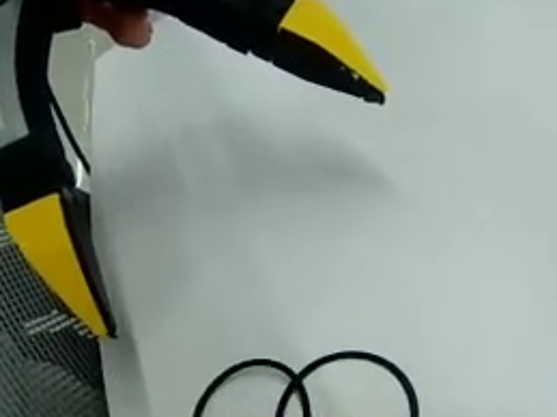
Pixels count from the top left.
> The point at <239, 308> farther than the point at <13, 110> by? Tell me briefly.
Depth difference is 35 mm.
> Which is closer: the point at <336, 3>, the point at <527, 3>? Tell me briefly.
The point at <527, 3> sits closer.
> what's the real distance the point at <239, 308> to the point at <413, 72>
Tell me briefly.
Straight line: 153 mm.
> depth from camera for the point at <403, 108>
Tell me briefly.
Roughly 211 mm from the viewpoint.
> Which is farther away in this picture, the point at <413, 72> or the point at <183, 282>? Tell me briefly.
The point at <413, 72> is the farther one.
